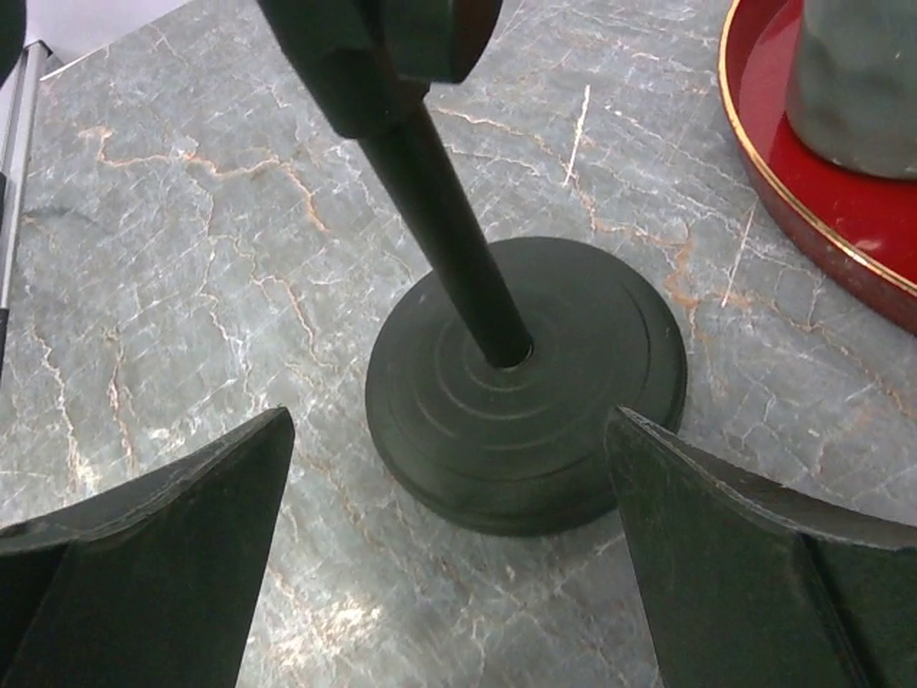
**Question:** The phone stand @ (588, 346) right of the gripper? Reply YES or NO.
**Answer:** YES

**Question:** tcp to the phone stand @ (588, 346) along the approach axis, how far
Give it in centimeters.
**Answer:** 3.8 cm

